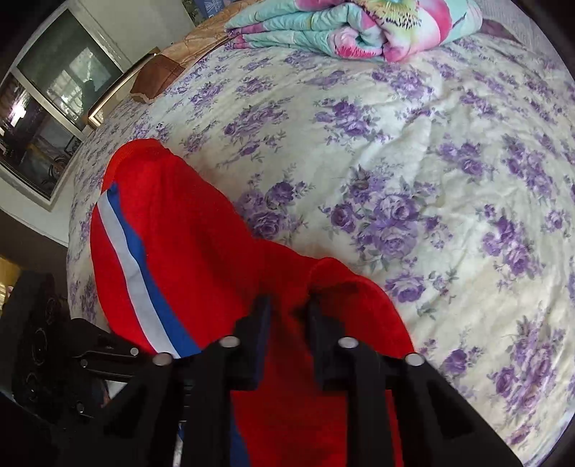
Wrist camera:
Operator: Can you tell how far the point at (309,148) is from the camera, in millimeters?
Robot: 150
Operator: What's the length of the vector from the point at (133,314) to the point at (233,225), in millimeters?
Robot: 106
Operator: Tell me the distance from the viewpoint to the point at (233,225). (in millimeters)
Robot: 135
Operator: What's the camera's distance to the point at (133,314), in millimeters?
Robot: 131
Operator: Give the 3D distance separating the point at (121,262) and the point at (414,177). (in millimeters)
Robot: 230
